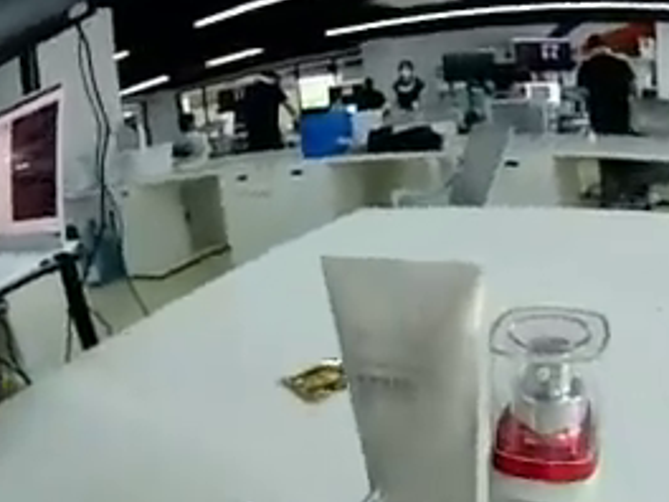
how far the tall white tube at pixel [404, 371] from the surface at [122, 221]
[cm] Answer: about 393.0 cm
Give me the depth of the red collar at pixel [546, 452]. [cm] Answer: about 15.7 cm
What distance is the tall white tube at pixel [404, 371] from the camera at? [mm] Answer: about 186 mm
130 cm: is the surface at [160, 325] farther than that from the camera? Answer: no
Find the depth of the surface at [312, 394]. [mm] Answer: about 480 mm
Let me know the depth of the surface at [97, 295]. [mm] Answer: about 3731 mm
